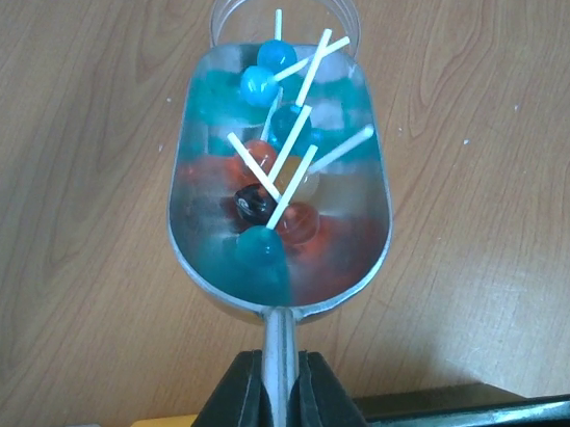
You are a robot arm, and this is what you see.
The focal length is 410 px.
- How far off is point <330, 277> from whoever took this picture, in cm? Answer in a sentence.
- From the viewpoint of this photo, point <330, 277> is 10.5 centimetres away.
- What is the direct line distance between point <123, 319> and point <93, 383>, in cm? Answer in a sentence.
- Between point <123, 319> and point <93, 383>, the distance is 4.2 centimetres.
- What's the spatial distance between point <330, 277> and point <41, 157>, in cm? Answer in a sentence.
- The distance separating point <330, 277> and point <41, 157> is roughly 24.7 centimetres.
- Could you estimate how far point <123, 319> is from the camera, in cm? Answer in a sentence.
- The estimated depth of point <123, 319> from the camera is 25.2 centimetres.
- What's the camera depth reading for point <439, 161>, in cm? Answer in a sentence.
- The photo places point <439, 161> at a depth of 28.7 centimetres.
- What distance is point <93, 383> from the camera at, in cm? Answer in a sentence.
- From the lens, point <93, 383> is about 24.3 centimetres away.
- Please tell me the depth of point <402, 30> as seen from the camera. Use cm. Answer in a sentence.
- Relative to the camera, point <402, 30> sits at a depth of 30.6 centimetres.
- Point <41, 157> — depth, in cm? Answer in a sentence.
- The photo places point <41, 157> at a depth of 27.0 centimetres.
